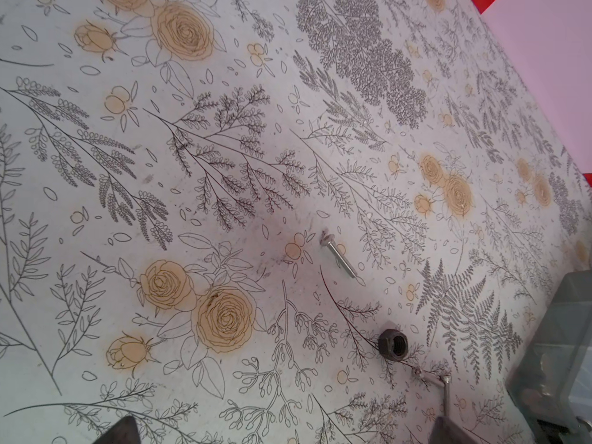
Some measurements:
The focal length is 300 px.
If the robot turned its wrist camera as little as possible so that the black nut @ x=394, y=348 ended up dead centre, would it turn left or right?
right
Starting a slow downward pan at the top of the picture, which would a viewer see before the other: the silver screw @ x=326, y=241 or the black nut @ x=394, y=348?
the silver screw
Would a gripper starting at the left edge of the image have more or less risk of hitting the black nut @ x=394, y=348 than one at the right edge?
less
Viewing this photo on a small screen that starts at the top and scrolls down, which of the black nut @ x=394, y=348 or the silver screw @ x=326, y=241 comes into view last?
the black nut
